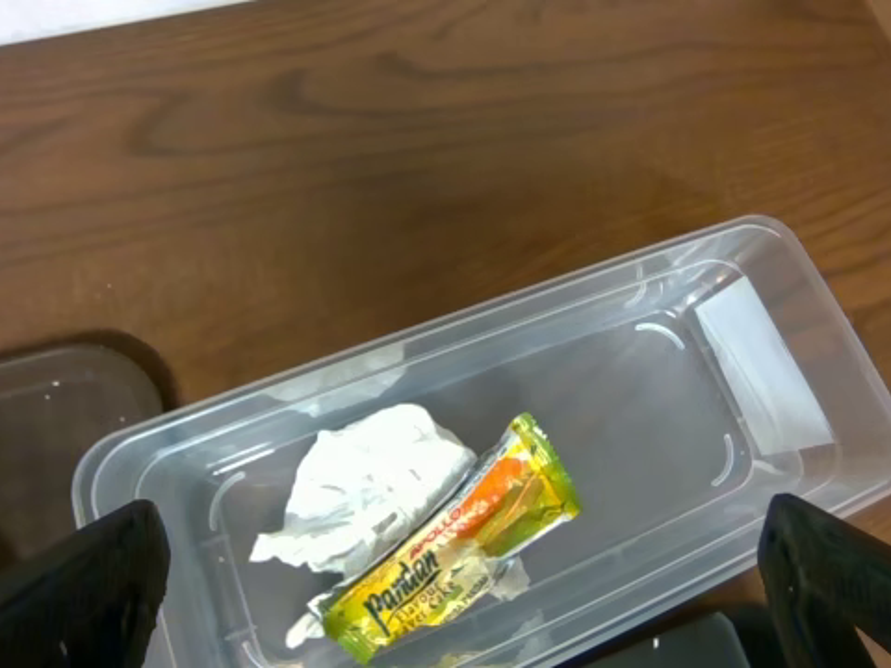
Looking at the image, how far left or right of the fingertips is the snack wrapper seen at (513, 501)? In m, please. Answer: right 0.028
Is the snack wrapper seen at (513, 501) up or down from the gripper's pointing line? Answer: down
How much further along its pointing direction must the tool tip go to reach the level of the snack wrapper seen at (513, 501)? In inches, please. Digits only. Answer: 5.9
